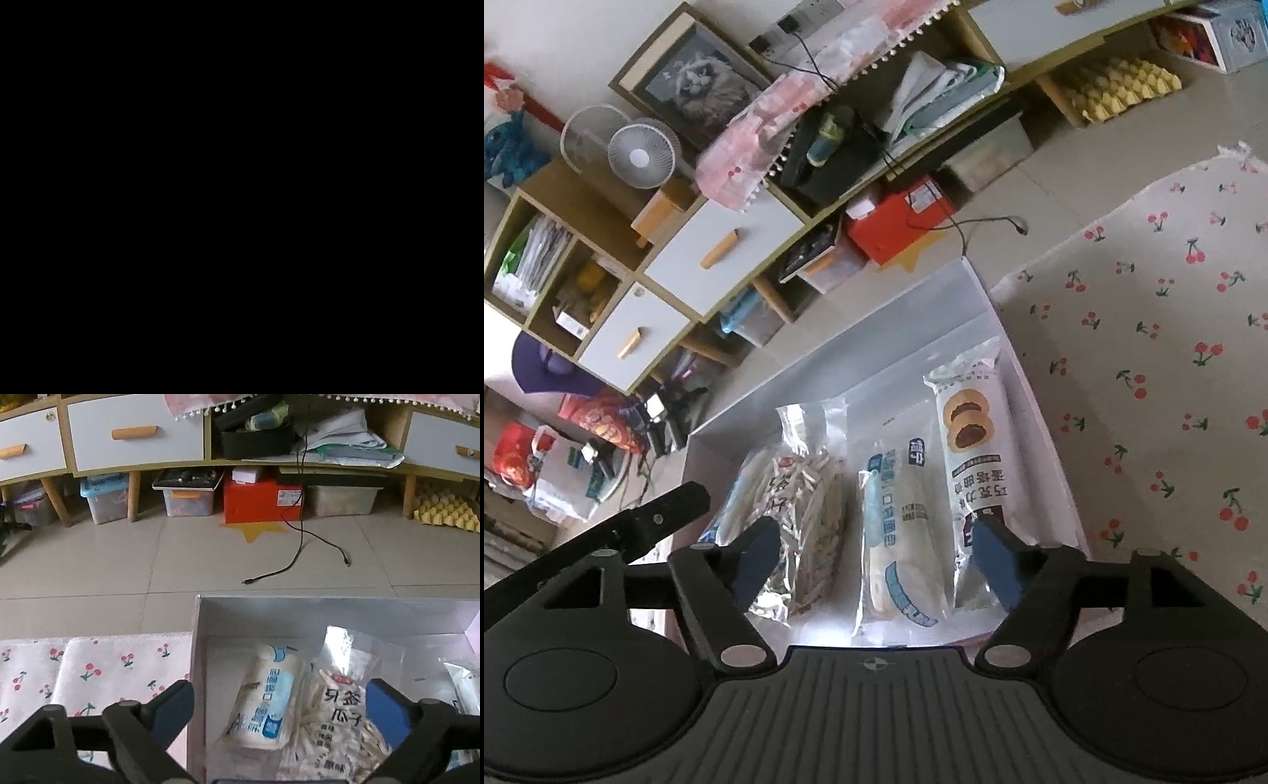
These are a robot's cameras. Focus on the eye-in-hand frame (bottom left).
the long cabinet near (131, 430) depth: 0.79 m
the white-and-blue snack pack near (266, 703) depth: 0.20 m
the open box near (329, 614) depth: 0.25 m
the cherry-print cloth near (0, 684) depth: 0.23 m
